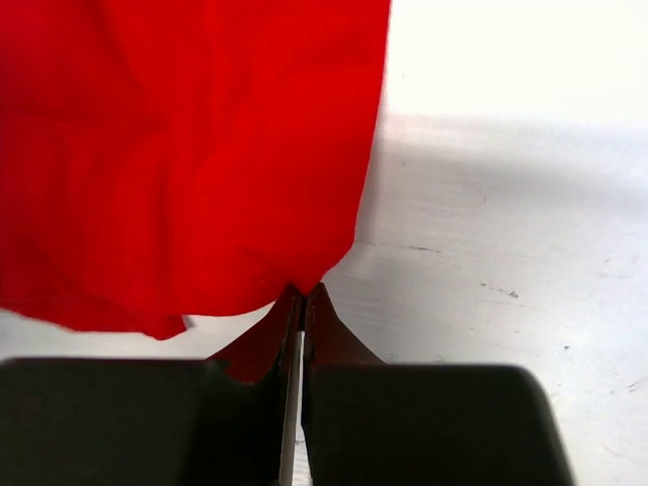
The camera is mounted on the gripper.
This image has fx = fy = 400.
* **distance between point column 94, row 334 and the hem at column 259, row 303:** 9.7 cm
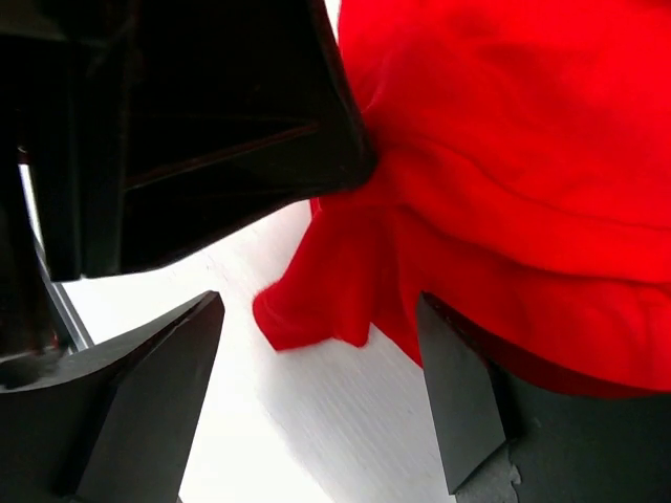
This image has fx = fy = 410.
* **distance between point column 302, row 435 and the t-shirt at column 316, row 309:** 6.8 cm
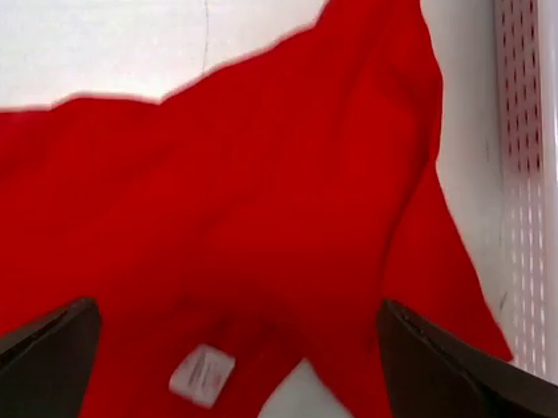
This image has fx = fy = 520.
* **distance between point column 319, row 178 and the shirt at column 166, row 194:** 7.6 cm
